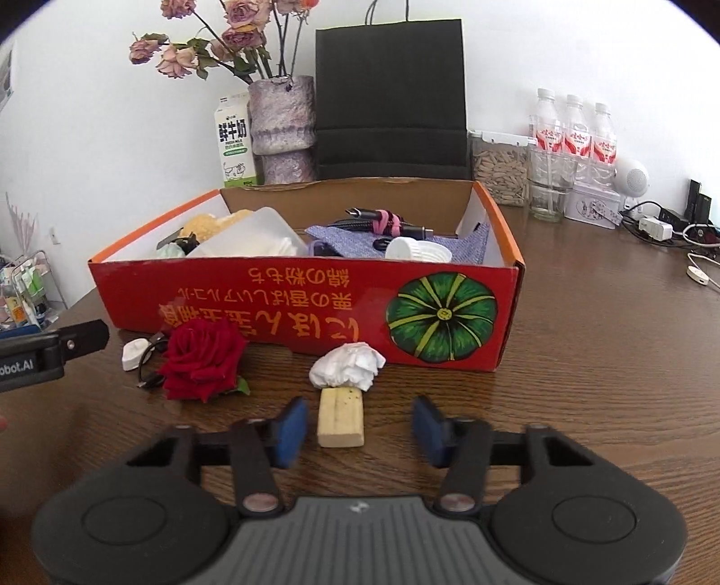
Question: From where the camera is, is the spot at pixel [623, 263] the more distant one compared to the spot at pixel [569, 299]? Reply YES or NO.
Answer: YES

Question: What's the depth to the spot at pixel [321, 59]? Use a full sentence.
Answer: The camera is separated from the spot at pixel [321, 59] by 17.2 inches.

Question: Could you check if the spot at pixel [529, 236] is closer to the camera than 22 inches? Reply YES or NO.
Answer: YES

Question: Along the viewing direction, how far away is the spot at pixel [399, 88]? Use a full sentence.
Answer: The depth at the spot at pixel [399, 88] is 17.4 inches.

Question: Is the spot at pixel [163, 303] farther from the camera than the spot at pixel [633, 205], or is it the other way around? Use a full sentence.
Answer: Comparing the spot at pixel [633, 205] and the spot at pixel [163, 303], the more distant object is the spot at pixel [633, 205].

